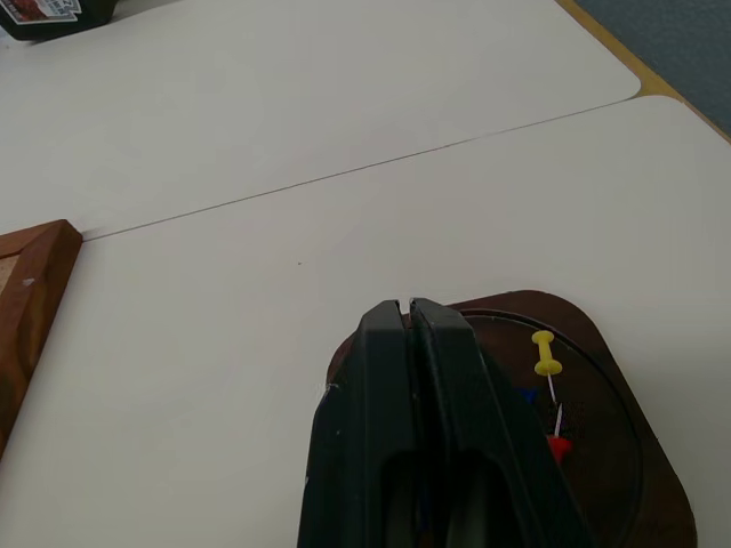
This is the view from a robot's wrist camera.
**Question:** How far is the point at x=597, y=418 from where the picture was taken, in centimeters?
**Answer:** around 13.3 cm

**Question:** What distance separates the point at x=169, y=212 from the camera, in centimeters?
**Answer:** around 25.2 cm

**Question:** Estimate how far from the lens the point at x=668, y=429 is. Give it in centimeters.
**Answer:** around 13.9 cm

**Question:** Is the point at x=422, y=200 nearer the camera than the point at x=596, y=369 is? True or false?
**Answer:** false

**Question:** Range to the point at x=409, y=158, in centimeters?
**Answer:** around 24.3 cm

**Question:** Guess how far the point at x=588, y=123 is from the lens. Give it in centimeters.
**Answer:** around 23.3 cm

